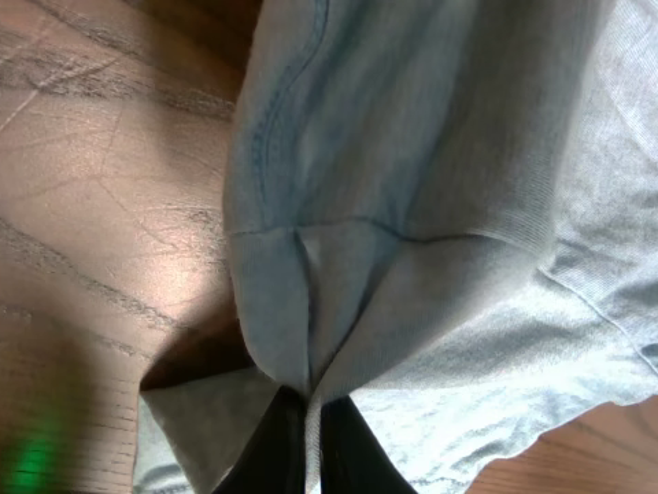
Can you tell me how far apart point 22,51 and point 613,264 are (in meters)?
0.192

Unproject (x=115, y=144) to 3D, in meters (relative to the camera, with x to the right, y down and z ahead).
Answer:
(-0.053, -0.025, 0.107)

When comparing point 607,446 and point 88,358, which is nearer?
point 88,358

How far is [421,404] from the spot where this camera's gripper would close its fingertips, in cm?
10.5

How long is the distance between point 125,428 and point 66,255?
0.245 ft

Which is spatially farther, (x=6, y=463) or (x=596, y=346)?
(x=596, y=346)

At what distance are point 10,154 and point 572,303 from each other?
0.187 meters

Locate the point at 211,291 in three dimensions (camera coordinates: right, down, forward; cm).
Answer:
(-3.6, 1.4, 13.6)

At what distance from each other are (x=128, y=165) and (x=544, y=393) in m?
0.193

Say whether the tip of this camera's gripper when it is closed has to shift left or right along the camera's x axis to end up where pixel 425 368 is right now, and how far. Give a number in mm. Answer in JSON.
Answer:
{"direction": "right", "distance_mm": 41}

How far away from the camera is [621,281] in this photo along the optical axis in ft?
0.566

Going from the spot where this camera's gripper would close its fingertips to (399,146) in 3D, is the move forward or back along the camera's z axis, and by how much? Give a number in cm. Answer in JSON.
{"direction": "forward", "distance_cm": 2.7}

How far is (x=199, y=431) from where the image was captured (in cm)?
14.9

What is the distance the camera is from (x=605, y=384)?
8.25 inches

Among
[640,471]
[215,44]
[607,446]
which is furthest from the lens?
[640,471]

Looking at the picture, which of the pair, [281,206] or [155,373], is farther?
[155,373]

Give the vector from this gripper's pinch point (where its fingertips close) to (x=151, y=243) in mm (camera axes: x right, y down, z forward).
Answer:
(-45, -35, 28)

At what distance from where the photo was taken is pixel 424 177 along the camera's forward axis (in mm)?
128

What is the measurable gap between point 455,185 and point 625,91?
0.057m

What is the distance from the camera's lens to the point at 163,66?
0.101 metres

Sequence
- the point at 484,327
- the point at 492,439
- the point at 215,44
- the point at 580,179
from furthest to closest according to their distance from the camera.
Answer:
the point at 492,439 → the point at 484,327 → the point at 580,179 → the point at 215,44

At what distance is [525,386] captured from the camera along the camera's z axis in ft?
0.637

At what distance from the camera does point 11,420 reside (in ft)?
0.474

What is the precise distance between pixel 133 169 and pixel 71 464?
0.122 m

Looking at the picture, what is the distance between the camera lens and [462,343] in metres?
0.171

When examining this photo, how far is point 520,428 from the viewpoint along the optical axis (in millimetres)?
213

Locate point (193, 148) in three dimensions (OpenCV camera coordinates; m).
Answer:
(-0.034, -0.025, 0.112)
